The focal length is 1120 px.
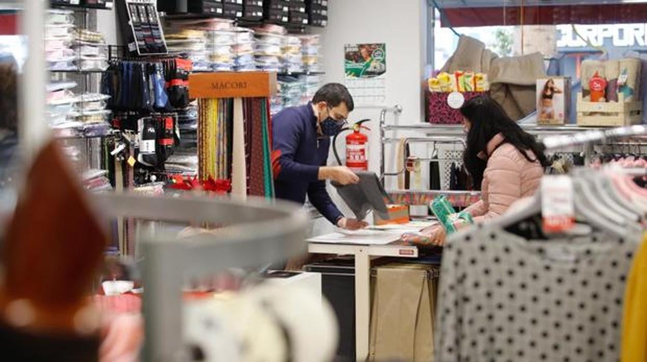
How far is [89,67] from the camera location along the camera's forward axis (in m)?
6.69

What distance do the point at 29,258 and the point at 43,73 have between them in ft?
3.21

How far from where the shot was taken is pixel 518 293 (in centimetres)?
266

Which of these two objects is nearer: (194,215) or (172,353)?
(172,353)

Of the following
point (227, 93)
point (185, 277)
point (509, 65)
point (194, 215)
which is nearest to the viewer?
point (185, 277)

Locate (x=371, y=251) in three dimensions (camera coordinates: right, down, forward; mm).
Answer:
(275, 402, 6391)

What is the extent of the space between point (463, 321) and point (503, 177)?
3.28m

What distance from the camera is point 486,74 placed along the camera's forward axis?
924 cm

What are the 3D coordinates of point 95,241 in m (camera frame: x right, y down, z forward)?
(-0.29, 0.08, 1.42)

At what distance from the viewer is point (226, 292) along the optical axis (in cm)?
310

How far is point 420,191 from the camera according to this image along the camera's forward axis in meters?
7.63

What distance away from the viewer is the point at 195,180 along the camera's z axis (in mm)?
5051

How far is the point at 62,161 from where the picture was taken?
1.43m

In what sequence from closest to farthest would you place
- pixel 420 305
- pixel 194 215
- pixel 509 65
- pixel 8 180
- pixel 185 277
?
pixel 185 277
pixel 194 215
pixel 8 180
pixel 420 305
pixel 509 65

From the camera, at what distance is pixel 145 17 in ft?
24.3

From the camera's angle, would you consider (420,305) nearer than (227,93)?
No

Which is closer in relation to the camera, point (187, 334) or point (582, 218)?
point (187, 334)

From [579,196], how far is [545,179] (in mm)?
177

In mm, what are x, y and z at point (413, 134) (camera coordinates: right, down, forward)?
(807, -421, 10016)

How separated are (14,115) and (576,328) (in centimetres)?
139

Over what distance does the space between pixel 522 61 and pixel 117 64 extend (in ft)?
12.5

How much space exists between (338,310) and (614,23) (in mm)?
4419

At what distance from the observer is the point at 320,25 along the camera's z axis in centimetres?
1020
